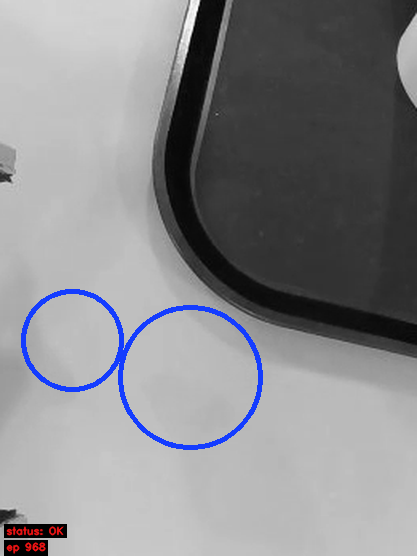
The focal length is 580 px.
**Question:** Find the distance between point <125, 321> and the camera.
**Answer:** 20.6 centimetres

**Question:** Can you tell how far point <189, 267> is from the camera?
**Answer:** 21.1 centimetres

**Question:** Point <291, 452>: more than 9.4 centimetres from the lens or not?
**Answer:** yes

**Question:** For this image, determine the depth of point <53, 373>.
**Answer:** 20.0 centimetres

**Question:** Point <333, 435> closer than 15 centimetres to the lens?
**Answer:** no

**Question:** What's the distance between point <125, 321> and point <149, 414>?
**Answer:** 3.4 centimetres

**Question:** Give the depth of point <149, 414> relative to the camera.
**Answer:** 20.2 centimetres

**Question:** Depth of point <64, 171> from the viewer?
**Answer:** 21.2 centimetres

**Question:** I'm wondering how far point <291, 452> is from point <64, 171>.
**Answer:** 13.5 centimetres

